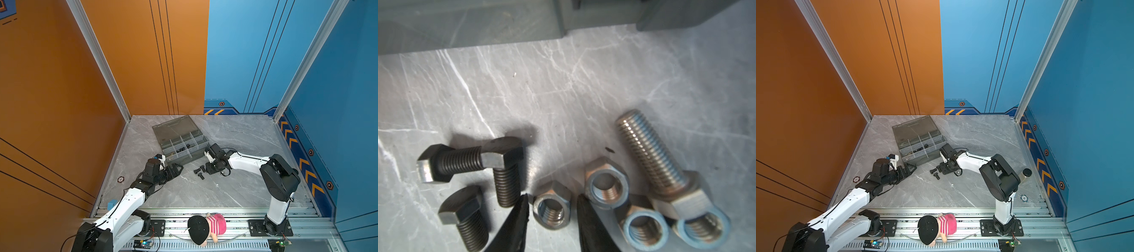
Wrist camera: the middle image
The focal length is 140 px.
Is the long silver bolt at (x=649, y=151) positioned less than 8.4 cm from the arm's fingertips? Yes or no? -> yes
